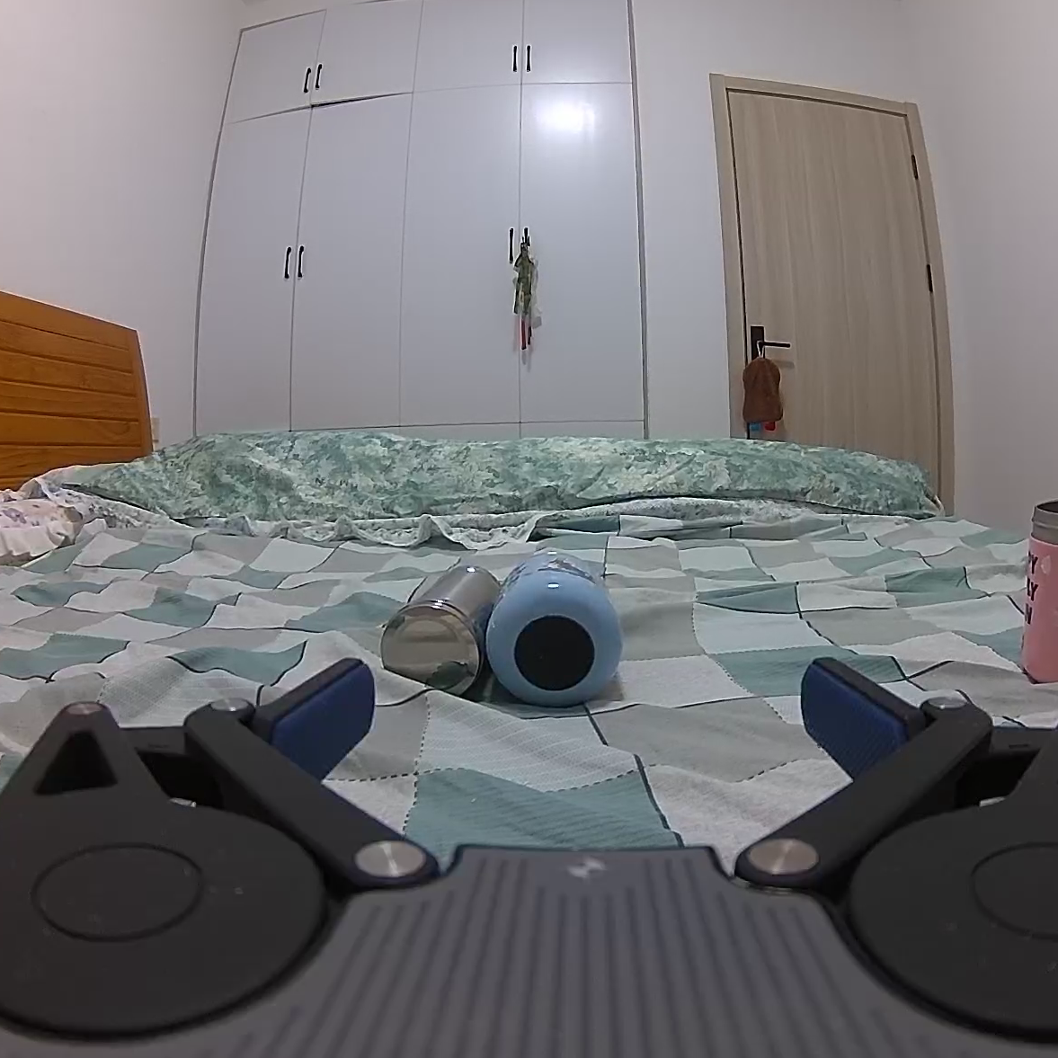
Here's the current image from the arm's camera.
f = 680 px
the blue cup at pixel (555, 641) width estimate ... 3.1 inches
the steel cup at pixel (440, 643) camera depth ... 15.0 inches
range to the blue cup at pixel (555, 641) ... 14.7 inches
